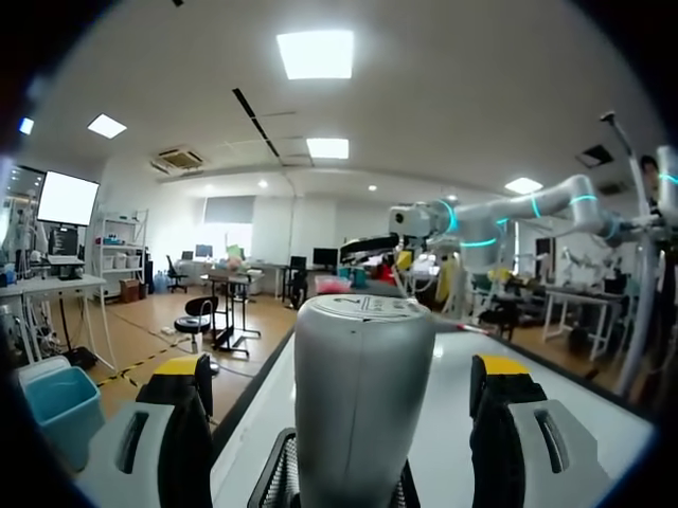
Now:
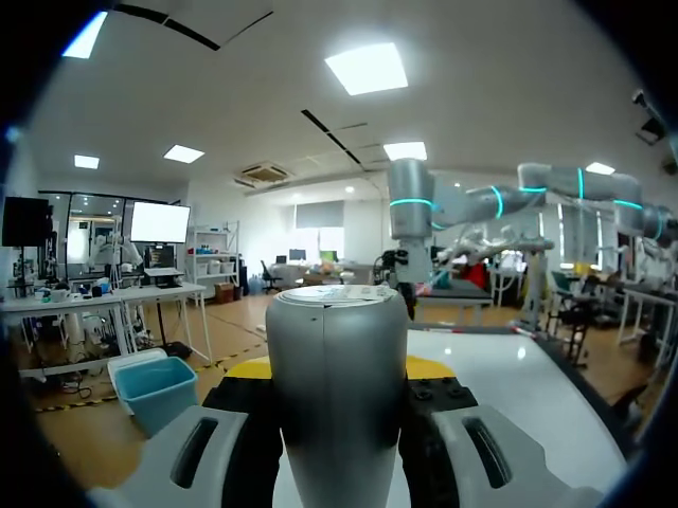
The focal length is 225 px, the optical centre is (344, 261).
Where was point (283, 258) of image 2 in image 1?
[189, 254]
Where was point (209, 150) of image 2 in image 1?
[132, 125]
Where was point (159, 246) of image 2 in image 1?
[64, 228]
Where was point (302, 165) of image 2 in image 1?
[219, 153]
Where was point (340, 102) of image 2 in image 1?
[276, 85]
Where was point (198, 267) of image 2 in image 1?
[104, 259]
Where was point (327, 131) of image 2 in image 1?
[253, 117]
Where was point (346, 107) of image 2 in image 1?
[280, 92]
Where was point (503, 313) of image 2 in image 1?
hidden
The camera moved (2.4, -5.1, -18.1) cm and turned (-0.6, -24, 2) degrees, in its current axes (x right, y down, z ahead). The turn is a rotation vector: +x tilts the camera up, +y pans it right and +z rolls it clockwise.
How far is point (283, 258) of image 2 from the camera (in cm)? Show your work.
In image 1: (189, 254)
Lens distortion: too large to triangulate
Depth ≈ 577.7 cm
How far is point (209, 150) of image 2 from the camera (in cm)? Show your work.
In image 1: (132, 125)
Lens distortion: too large to triangulate
Depth ≈ 271.2 cm
